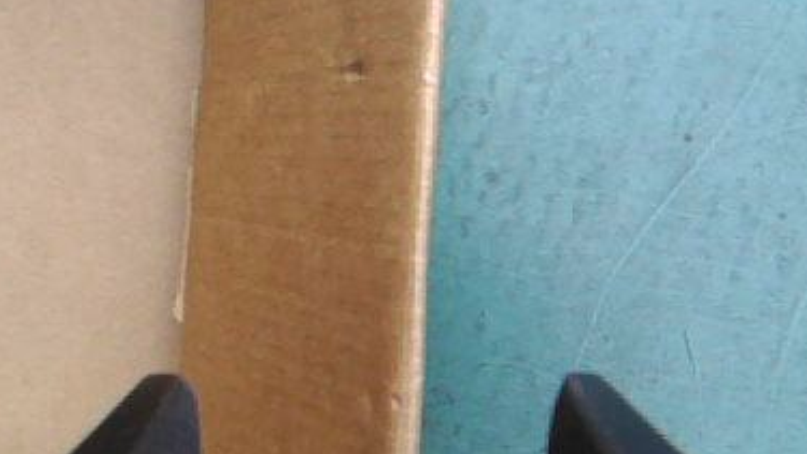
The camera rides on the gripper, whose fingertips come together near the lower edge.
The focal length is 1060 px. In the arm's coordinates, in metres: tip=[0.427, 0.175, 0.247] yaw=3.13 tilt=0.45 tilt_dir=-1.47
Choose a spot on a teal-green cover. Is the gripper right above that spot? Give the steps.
Teal-green cover: at (741, 140)
Going straight down, the gripper lands at: (378, 401)
Error right in the picture ≈ 0.090 m
Error up in the picture ≈ 0.056 m
Picture right, in the arm's axes = (cos(yaw), sin(yaw)) = (cos(3.13), sin(3.13)) = (-1.000, 0.012)
Picture up, in the arm's axes = (-sin(yaw), cos(yaw)) = (-0.012, -1.000)
Move = error right · picture right + error up · picture up = 0.090 · (-1.000, 0.012) + 0.056 · (-0.012, -1.000) = (-0.091, -0.055) m
Target = tip + move = (0.427, 0.175) + (-0.091, -0.055) = (0.336, 0.120) m
Length of the move = √((-0.091)² + (-0.055)²) = 0.106 m
Lined up (within 0.02 m)? 0.106 ≥ 0.02, so no
